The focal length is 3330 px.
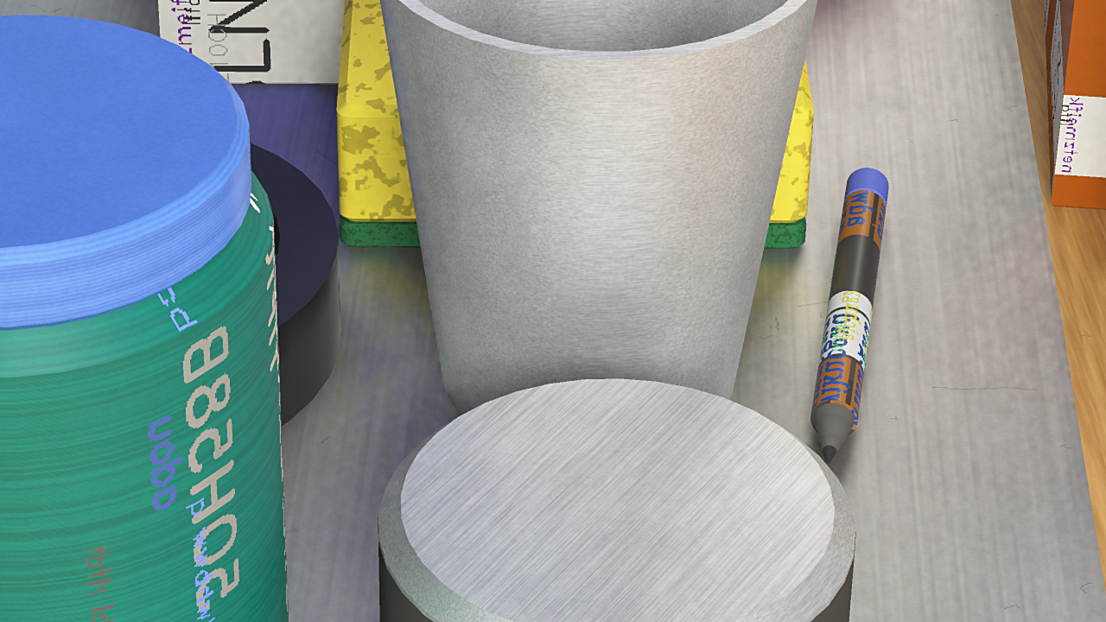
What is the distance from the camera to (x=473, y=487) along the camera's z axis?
59.3cm

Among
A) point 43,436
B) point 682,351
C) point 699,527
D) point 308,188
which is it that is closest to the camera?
point 43,436

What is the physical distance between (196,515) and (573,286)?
0.118m

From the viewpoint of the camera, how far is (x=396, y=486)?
23.45 inches

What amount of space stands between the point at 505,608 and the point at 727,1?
15.7 cm

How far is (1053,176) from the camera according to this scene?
0.743 m

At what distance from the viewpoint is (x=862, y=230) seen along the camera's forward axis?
2.347 ft

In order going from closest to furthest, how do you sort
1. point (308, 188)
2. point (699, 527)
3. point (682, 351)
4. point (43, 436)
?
1. point (43, 436)
2. point (699, 527)
3. point (682, 351)
4. point (308, 188)

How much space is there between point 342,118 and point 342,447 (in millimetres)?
81

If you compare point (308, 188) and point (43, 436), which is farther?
point (308, 188)

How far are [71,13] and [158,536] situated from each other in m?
0.303

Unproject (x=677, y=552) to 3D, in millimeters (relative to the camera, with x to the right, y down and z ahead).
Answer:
(22, 42, 578)

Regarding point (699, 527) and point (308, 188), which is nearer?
point (699, 527)

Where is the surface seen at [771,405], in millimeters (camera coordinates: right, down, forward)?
(44, 19, 677)

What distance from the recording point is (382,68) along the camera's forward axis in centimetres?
71.8

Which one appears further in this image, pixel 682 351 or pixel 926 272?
pixel 926 272

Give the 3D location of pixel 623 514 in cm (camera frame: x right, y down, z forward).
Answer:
(1.2, 3.6, 58.7)

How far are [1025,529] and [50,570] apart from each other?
0.206m

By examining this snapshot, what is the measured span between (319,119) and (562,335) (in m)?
0.150

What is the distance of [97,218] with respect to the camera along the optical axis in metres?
0.507

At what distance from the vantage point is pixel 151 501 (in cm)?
52.9

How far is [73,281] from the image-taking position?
1.654 feet

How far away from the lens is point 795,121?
70.7cm
